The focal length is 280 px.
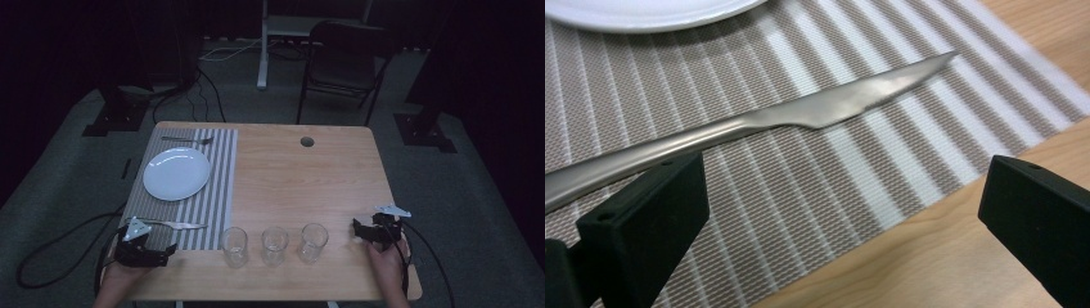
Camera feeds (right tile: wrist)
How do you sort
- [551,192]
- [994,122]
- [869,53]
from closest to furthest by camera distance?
[551,192], [994,122], [869,53]

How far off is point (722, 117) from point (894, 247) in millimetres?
104

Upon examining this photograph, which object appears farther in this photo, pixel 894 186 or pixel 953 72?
pixel 953 72

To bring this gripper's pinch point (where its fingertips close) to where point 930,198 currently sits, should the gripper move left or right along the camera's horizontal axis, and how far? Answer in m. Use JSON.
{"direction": "right", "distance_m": 0.042}

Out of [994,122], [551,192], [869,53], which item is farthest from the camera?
[869,53]

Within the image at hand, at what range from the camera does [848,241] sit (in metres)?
0.118

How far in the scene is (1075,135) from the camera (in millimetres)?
148

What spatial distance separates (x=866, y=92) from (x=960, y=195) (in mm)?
69

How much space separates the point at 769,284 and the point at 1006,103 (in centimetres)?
15.5

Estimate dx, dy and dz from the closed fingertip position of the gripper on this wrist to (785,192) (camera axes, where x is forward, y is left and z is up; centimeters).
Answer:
(1.4, 2.5, -1.0)

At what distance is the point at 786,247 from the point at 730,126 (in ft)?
0.206

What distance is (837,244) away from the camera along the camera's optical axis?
0.118 m

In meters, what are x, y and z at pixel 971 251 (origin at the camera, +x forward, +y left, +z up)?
(0.118, -0.066, -0.041)

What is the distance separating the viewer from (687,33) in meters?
0.171

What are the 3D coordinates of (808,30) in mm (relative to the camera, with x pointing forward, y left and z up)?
(176, 6, 78)

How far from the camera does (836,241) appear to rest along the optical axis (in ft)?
0.388

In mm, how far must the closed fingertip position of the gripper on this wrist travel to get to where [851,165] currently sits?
23

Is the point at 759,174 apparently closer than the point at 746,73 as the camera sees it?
Yes

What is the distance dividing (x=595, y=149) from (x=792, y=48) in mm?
116

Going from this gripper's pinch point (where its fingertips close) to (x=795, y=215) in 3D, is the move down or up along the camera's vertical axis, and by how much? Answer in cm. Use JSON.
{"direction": "down", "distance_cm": 2.0}

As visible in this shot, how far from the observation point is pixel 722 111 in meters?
0.146

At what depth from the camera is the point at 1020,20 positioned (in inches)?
7.44

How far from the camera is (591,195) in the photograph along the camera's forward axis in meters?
0.123

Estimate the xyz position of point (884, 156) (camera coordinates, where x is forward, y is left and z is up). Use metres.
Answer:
(0.137, -0.032, -0.001)

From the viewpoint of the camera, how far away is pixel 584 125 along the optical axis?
0.139 meters

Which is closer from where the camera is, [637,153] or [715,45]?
[637,153]

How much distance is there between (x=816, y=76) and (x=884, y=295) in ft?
0.378
